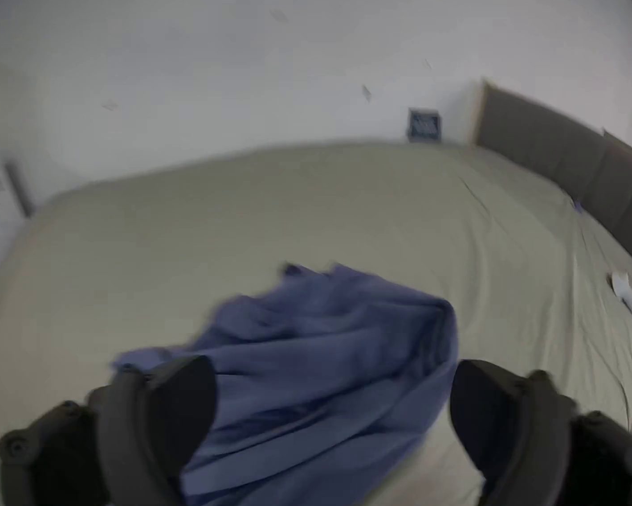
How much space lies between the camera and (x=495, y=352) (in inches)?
10.94

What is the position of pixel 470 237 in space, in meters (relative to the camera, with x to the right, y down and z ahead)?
(0.321, -0.031, 0.460)

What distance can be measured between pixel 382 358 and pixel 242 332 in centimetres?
16.7

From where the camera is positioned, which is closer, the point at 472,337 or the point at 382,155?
the point at 472,337

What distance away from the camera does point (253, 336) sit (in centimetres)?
28.9

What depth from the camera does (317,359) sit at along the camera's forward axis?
0.26 m

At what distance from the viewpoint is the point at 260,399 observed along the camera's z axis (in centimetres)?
23.5

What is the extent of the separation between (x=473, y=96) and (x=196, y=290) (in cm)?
136.9

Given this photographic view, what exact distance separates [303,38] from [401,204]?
693mm

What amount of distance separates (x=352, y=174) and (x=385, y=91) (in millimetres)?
521

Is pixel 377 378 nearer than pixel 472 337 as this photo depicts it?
Yes

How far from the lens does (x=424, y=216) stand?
512mm

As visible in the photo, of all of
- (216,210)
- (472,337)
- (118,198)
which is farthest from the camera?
(118,198)

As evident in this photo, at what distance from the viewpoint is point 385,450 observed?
7.22 inches

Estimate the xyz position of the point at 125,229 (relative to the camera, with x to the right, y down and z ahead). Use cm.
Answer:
(-44.8, -5.1, 48.6)

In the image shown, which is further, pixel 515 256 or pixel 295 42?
pixel 295 42

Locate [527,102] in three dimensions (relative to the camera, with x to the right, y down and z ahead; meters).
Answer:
(0.829, -0.603, 0.644)

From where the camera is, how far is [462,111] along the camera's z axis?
0.98 metres

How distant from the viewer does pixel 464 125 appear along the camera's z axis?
102.8cm

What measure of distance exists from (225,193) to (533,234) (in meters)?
0.78

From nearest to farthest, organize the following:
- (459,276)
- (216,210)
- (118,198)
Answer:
(459,276) < (216,210) < (118,198)

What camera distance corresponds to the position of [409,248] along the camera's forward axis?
0.43 metres

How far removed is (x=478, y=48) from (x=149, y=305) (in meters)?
1.51
